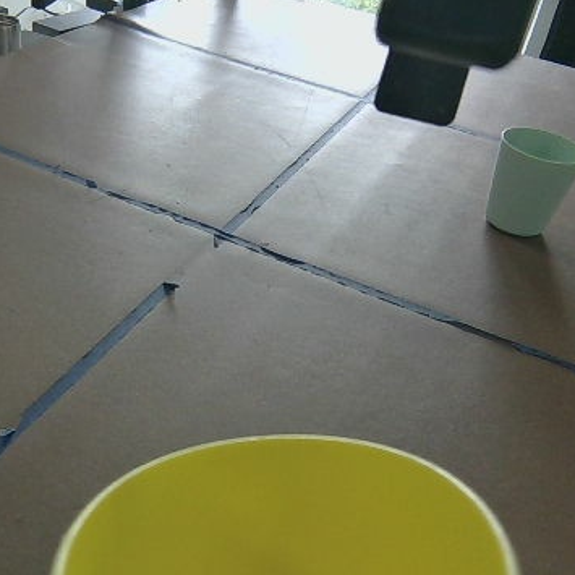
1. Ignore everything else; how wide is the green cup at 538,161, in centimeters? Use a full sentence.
The estimated width of the green cup at 538,161 is 6.2 cm.
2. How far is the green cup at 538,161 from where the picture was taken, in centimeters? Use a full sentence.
The distance between the lens and the green cup at 538,161 is 65.1 cm.
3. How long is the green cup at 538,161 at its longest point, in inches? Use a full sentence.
Judging from the image, the green cup at 538,161 is about 3.9 in long.
